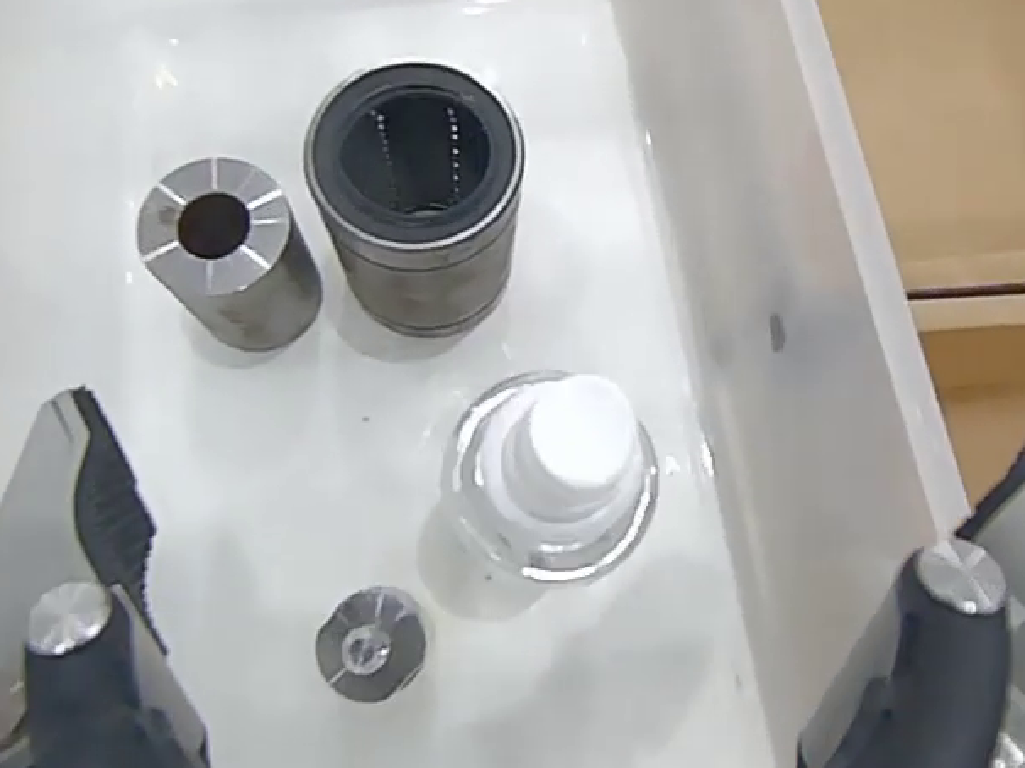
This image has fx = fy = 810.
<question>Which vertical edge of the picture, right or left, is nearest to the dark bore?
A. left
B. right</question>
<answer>A. left</answer>
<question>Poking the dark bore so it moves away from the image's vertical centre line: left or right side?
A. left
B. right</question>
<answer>B. right</answer>
